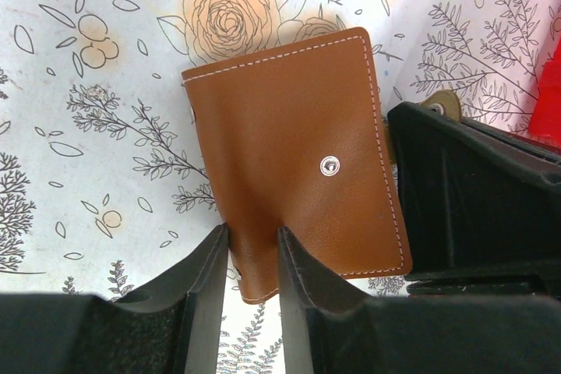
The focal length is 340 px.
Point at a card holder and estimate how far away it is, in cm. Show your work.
Position in the image: (284, 101)
Edge pixels: (213, 191), (385, 149)
Span in the image = √((385 - 213)² + (191 - 149)²) = 177 px
Physical span ≈ 7.4 cm
Distance = focal length · physical span / span in the image = 340 · 7.4 / 177 = 14.2 cm
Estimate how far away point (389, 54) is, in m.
0.159
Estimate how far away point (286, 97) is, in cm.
13.0
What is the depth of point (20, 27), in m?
0.112
